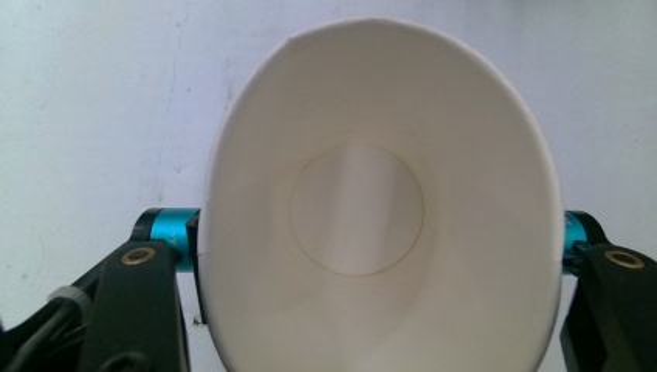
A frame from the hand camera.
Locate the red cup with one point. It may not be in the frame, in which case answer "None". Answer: None
